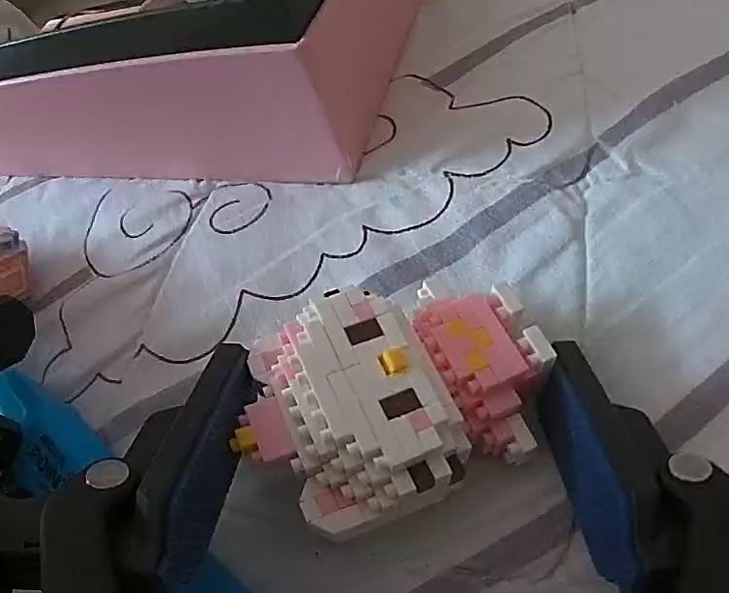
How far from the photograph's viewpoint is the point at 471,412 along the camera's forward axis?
4.02 inches

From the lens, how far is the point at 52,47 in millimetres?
147

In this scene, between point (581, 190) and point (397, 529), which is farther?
point (581, 190)

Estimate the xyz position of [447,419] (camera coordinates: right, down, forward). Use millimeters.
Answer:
(13, 20, 95)

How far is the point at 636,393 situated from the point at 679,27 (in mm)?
131

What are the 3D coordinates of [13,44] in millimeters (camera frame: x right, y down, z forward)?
(-111, -73, 150)

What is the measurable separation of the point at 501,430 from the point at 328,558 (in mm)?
40

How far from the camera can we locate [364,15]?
15.6 cm

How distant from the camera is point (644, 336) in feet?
0.368

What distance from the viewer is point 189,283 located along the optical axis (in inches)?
5.97

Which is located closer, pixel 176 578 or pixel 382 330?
pixel 176 578

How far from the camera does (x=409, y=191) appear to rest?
5.96 inches

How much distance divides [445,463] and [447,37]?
5.82 inches

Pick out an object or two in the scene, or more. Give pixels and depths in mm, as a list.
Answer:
- white-and-pink brick cat (394, 397): 97 mm
- bedspread (647, 144): 139 mm

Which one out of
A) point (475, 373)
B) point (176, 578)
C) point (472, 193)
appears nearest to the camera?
point (176, 578)

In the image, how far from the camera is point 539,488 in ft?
0.334

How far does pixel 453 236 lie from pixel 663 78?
0.083 meters

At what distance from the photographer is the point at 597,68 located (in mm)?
160
